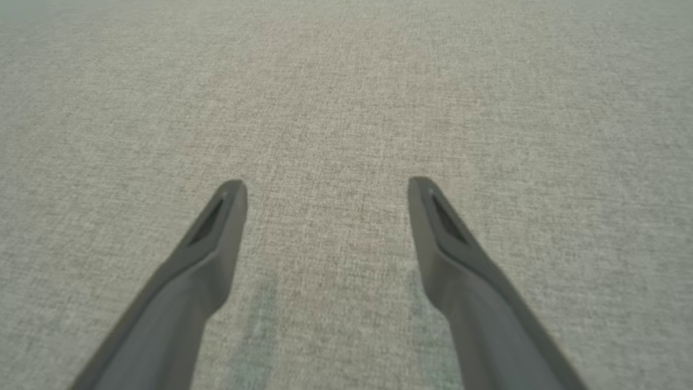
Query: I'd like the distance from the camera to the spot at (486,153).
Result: The spot at (486,153) sits about 17 centimeters away.
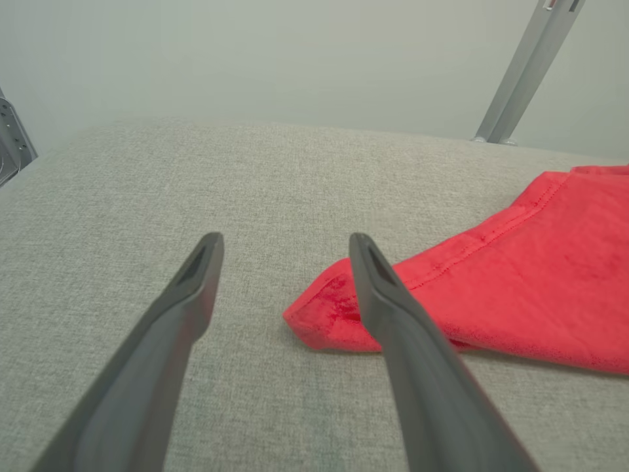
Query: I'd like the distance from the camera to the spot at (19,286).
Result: The spot at (19,286) sits about 16 centimeters away.
